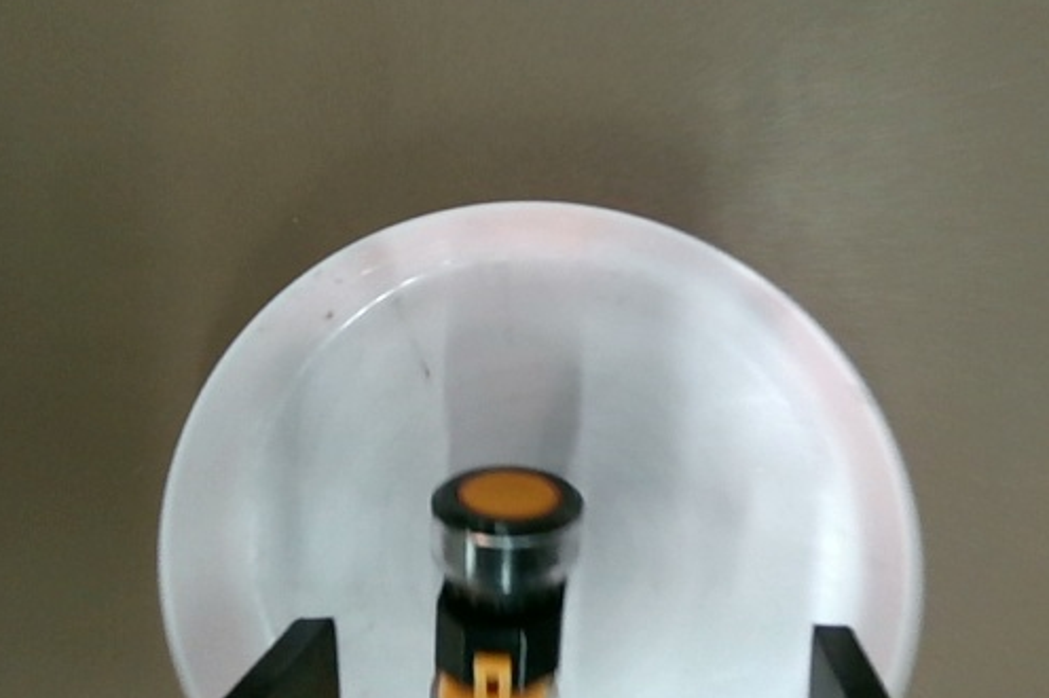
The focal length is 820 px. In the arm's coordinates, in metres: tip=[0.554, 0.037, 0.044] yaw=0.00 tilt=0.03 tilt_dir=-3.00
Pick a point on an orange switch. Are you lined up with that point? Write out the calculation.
Orange switch: at (506, 625)
Spot straight below the gripper: (597, 557)
Gap right in the image ~ -0.017 m
Gap up in the image ~ -0.001 m
Image right, in the arm's axes = (cos(yaw), sin(yaw)) = (cos(0.00), sin(0.00)) = (1.000, 0.000)
Image up, in the arm's axes = (-sin(yaw), cos(yaw)) = (0.000, 1.000)
Move = gap right * image right + gap up * image up = -0.017 * (1.000, 0.000) + (-0.001) * (0.000, 1.000) = (-0.017, -0.001) m
Goal = tip + move = (0.554, 0.037) + (-0.017, -0.001) = (0.537, 0.036) m
Length of the move = sqrt((-0.017)**2 + (-0.001)**2) = 0.017 m
Lined up (within 0.02 m)? 0.017 < 0.02, so yes
